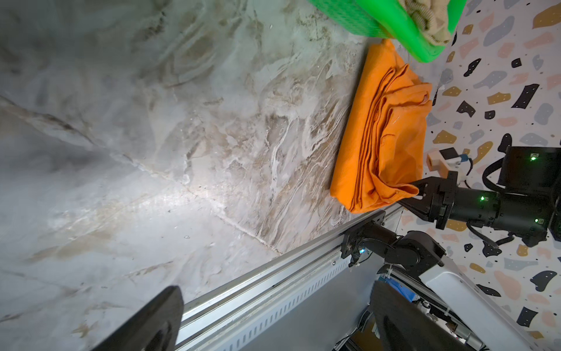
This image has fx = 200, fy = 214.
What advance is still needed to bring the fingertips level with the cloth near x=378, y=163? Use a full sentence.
Moving straight along its axis, the tool tip reaches the level of the cloth near x=378, y=163 after 24.9 centimeters.

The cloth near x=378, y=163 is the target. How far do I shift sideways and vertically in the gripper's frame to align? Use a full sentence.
The in-plane displacement from the gripper axis to the cloth near x=378, y=163 amounts to 17.4 centimeters to the right and 4.4 centimeters down.

